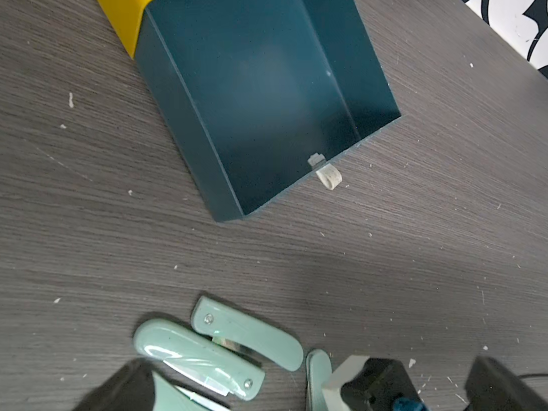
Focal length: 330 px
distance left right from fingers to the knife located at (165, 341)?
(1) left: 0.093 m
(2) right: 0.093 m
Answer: 1
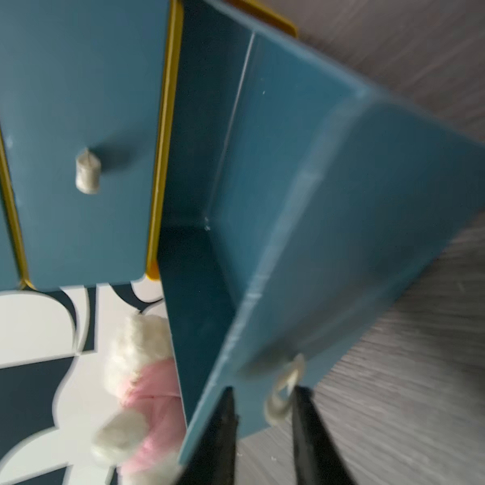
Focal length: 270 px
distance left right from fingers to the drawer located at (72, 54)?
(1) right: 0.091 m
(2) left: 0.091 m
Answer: 2
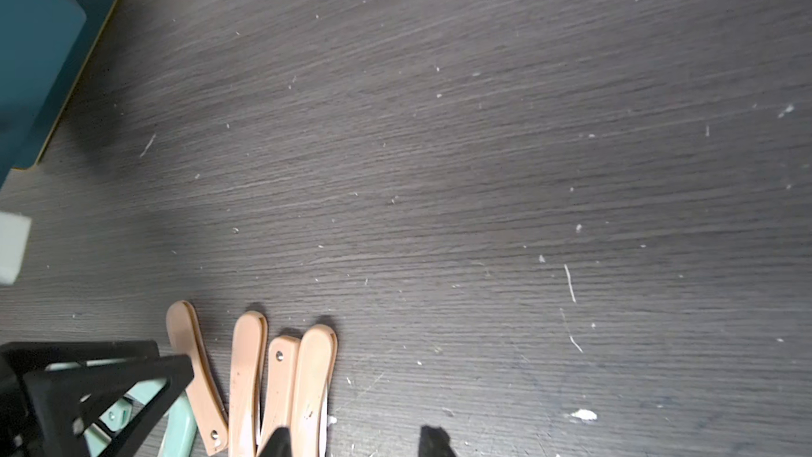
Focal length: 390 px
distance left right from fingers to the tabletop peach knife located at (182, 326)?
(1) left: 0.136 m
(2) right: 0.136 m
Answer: 1
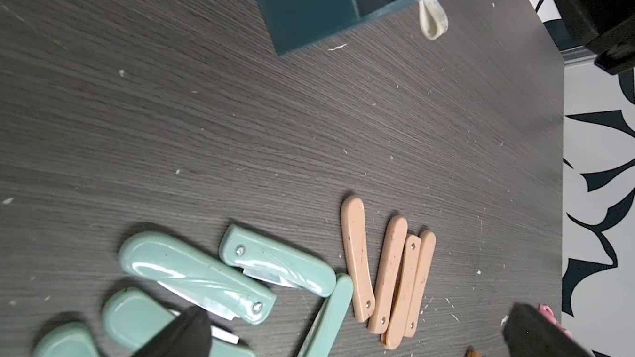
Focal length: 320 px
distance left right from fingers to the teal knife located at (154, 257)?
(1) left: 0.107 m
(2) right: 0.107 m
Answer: 1
